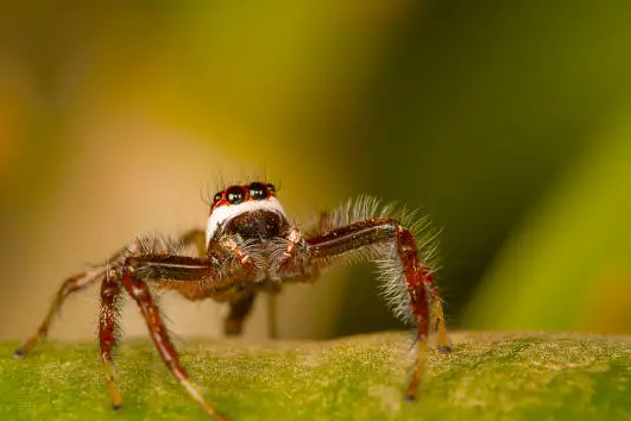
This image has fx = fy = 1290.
I'm trying to figure out if the spider at <257, 268> or the surface at <258, 50> is closer to the camera. Which? Format: JSON
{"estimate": "spider at <257, 268>"}

Give the depth of the surface at <30, 156> relative to the camera. (Unit: inches) Format: JSON
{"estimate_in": 3.1}

I'd like the distance from the camera to the surface at <521, 110>. (Unit: inches) Format: JSON
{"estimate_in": 3.0}

Camera distance of the surface at <235, 218>, in inches? Format: JSON
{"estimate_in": 2.5}

How far would I have to move to get from the surface at <30, 156> to the spider at <257, 268> in a straight line, in inches? Format: JSON
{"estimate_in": 0.9}

For the log: distance between the surface at <521, 110> and the surface at <235, 218>, in inches? Format: JSON
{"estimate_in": 0.9}

